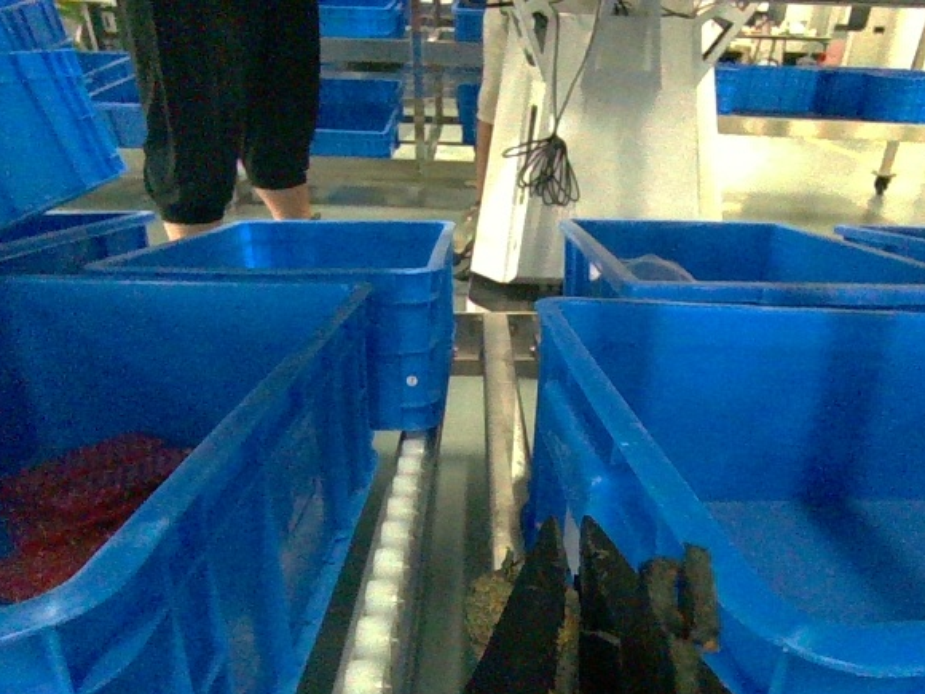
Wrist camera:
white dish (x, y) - not visible
pixel of the roller rail - (380, 607)
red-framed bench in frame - N
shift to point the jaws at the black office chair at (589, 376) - not in this picture
